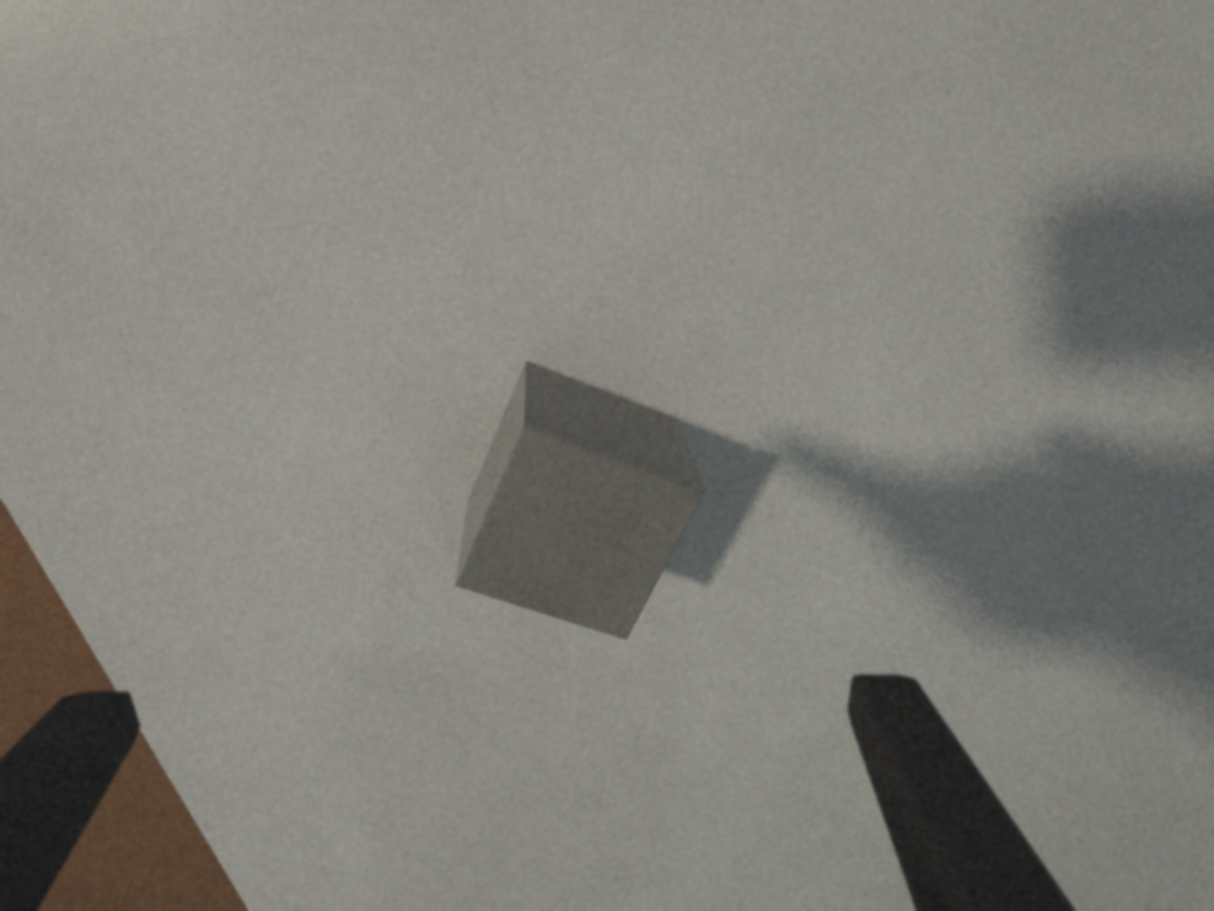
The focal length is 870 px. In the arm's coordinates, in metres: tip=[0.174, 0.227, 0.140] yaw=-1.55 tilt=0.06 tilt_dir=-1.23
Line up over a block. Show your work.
Block: pixel (577, 503)
Going straight down, the gripper lands at: (520, 284)
Offset right in the image ≈ 0.012 m
Offset up in the image ≈ -0.042 m
Image right, in the arm's axes = (cos(yaw), sin(yaw)) = (cos(-1.55), sin(-1.55)) = (0.021, -1.000)
Image up, in the arm's axes = (-sin(yaw), cos(yaw)) = (1.000, 0.021)
Move = offset right × image right + offset up × image up = 0.012 × (0.021, -1.000) + (-0.042) × (1.000, 0.021) = (-0.042, -0.013) m
New position = tip + move = (0.174, 0.227) + (-0.042, -0.013) = (0.132, 0.214) m
Distance to move = √((-0.042)² + (-0.013)²) = 0.044 m
Already lined up (within 0.02 m)? 0.044 ≥ 0.02, so no
